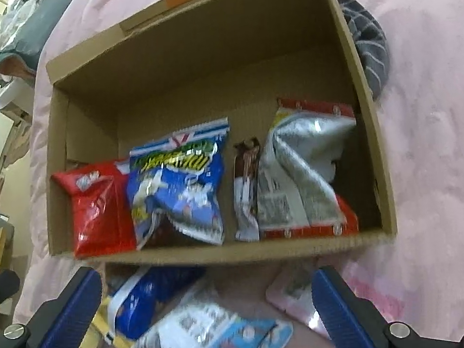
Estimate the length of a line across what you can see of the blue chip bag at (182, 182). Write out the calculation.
True span: about 8.2 cm
Endpoints: (128, 186), (219, 181)
Apparent span = sqrt((219 - 128)^2 + (186 - 181)^2) = 91 px
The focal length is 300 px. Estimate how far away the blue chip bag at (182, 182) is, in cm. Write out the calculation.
Distance from the camera = focal length * true span / apparent span = 300 * 8.2 / 91 = 27.0 cm
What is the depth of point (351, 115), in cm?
17.7
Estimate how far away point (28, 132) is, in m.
2.147
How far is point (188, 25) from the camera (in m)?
0.219
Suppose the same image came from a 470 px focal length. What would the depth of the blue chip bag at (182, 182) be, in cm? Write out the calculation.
Distance from the camera = focal length * true span / apparent span = 470 * 8.2 / 91 = 42.4 cm
